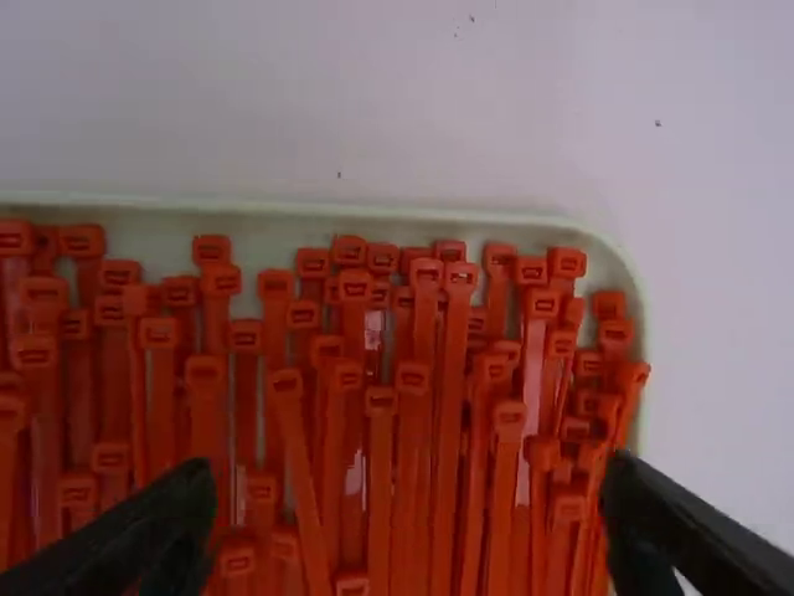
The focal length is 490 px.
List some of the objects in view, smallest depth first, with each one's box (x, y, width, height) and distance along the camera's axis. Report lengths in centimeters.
1. red cable tie: [0, 389, 30, 181], 11.3 cm
2. red cable tie: [11, 334, 54, 216], 11.5 cm
3. red cable tie: [0, 220, 35, 148], 11.6 cm
4. red cable tie: [31, 225, 29, 51], 12.0 cm
5. red cable tie: [138, 317, 43, 164], 12.2 cm
6. red cable tie: [58, 224, 49, 84], 12.4 cm
7. red cable tie: [92, 296, 40, 216], 12.4 cm
8. red cable tie: [185, 354, 45, 177], 12.9 cm
9. white plastic tray: [0, 192, 649, 167], 12.9 cm
10. red cable tie: [228, 319, 36, 206], 13.3 cm
11. red cable tie: [320, 359, 42, 210], 13.4 cm
12. red cable tie: [268, 369, 63, 227], 13.4 cm
13. red cable tie: [339, 268, 34, 299], 13.4 cm
14. red cable tie: [390, 360, 40, 236], 13.7 cm
15. red cable tie: [365, 385, 33, 210], 13.8 cm
16. red cable tie: [430, 262, 49, 334], 13.9 cm
17. red cable tie: [457, 353, 54, 243], 13.9 cm
18. red cable tie: [485, 400, 41, 196], 14.2 cm
19. red cable tie: [483, 242, 34, 97], 14.8 cm

